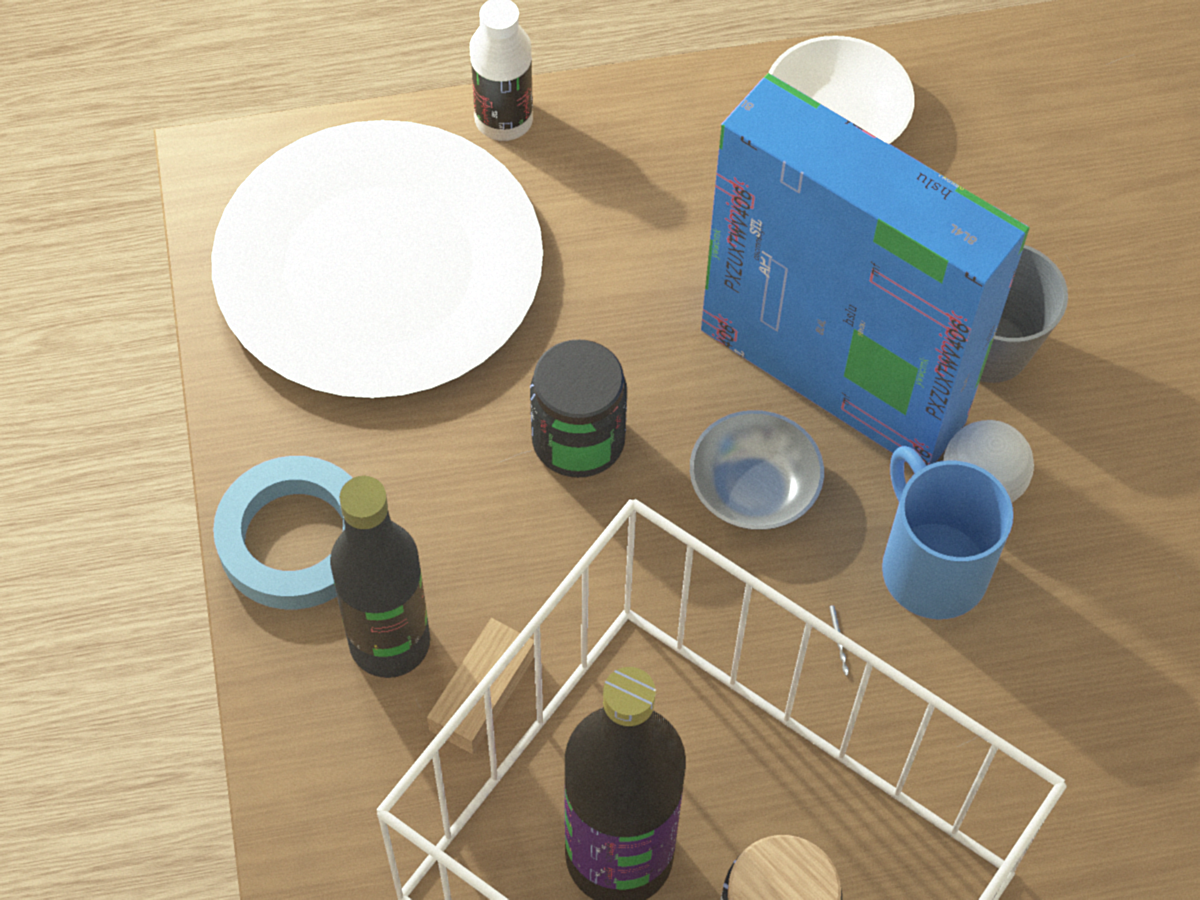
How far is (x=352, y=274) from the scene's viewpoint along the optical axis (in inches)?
68.45

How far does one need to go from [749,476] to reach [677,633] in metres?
0.140

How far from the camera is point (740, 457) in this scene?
1.664 m

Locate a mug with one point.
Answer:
(949,526)

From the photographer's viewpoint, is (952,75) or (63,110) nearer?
(952,75)

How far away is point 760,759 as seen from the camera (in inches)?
61.13

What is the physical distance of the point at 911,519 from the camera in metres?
1.620

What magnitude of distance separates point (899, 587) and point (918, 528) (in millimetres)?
63

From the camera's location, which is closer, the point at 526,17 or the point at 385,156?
the point at 385,156

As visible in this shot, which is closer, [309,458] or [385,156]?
[309,458]

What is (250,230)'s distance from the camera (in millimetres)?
1746

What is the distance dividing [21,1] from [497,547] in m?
1.628

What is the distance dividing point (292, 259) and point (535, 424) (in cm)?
27.1

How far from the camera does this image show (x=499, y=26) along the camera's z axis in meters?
1.696

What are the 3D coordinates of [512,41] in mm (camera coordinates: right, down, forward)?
(-69, -322, 1714)

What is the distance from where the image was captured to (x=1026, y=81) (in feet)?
6.046

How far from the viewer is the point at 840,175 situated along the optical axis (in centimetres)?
146.5

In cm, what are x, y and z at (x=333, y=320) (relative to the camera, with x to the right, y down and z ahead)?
(-21.1, -10.2, 171.8)
